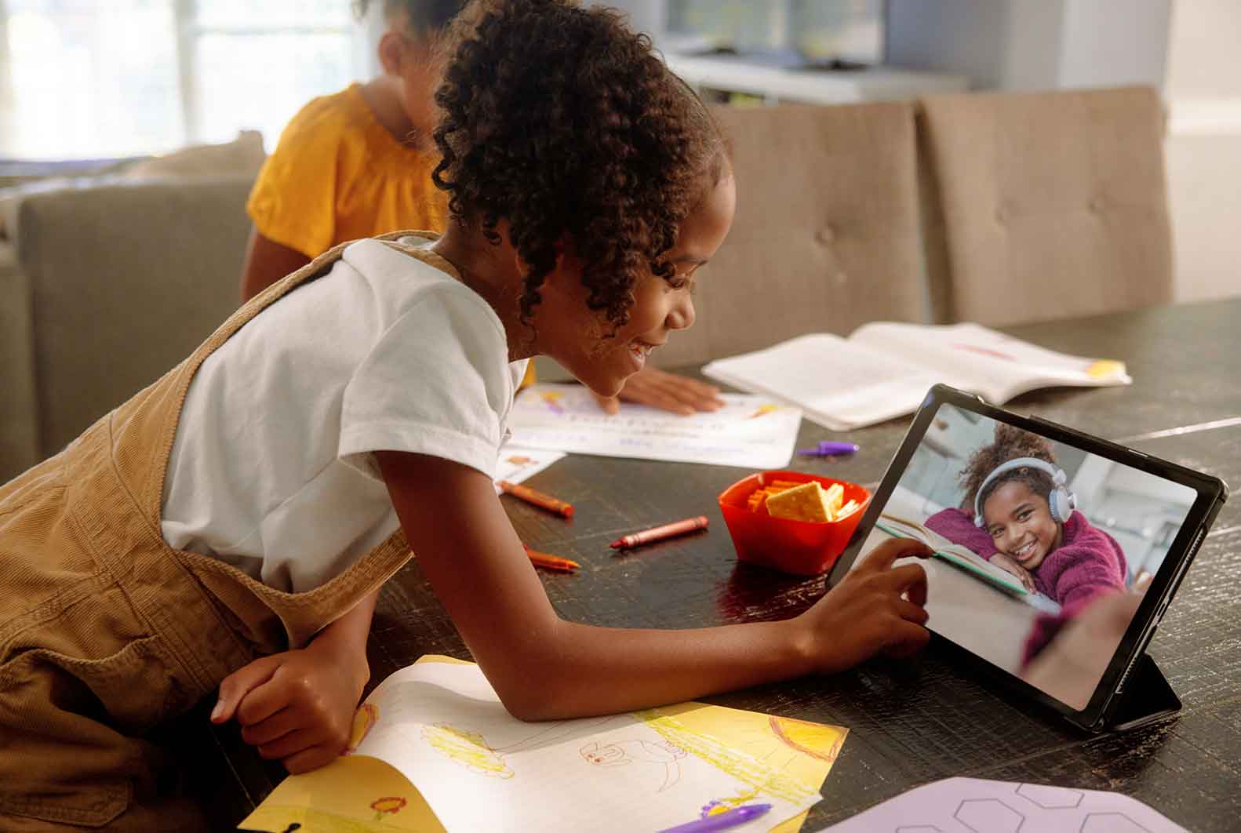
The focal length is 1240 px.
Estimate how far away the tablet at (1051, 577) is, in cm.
84.0
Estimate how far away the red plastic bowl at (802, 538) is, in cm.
100.2
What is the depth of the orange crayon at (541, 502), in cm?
113.8
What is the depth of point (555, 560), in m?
1.006
